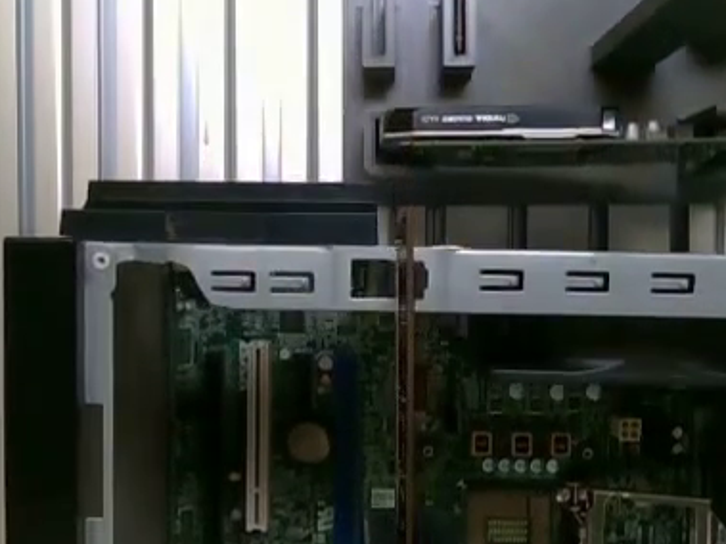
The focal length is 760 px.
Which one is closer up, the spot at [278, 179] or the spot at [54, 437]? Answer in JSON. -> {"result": "spot at [54, 437]"}
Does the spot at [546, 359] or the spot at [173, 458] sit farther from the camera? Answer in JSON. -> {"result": "spot at [173, 458]"}
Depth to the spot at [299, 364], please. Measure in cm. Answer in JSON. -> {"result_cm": 35.1}
